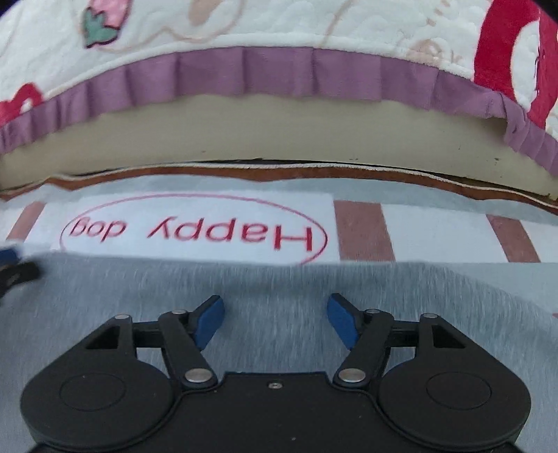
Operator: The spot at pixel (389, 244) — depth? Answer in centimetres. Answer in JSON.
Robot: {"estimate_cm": 19.7}
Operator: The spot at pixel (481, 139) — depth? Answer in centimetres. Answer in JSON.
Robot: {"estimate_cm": 20.7}
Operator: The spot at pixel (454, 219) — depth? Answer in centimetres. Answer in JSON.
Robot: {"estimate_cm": 21.3}
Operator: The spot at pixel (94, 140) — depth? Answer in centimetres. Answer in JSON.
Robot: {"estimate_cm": 24.5}
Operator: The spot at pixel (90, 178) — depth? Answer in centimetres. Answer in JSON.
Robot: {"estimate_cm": 27.3}
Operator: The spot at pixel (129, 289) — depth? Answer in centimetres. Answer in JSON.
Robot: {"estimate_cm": 15.4}
